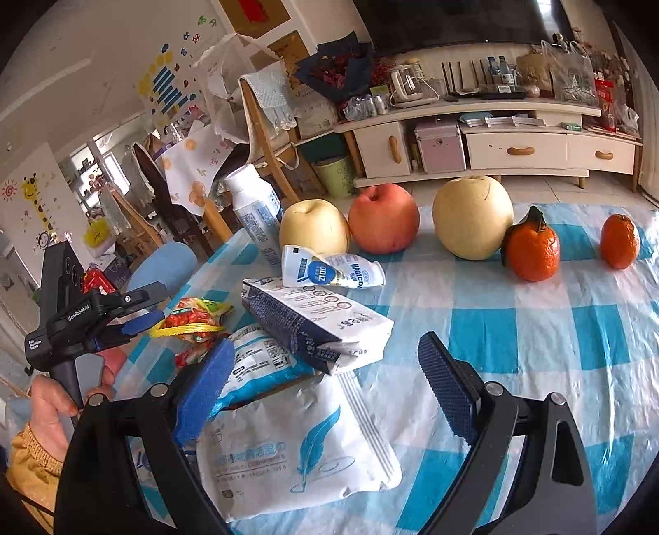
The distance between the lens and the small Magicday pouch located at (330,270) is 8 inches.
The distance between the lens and the blue-white pouch located at (260,366) is 7 inches.
The distance between the lens and the dark blue carton is 6 inches.
The distance between the lens and the white feather-print bag located at (297,449) is 5 inches.
The distance between the lens and the red apple is 9 inches.
The distance between the lens and the yellow bag located at (192,319) is 9 inches.
For the red apple, the width is 3 inches.
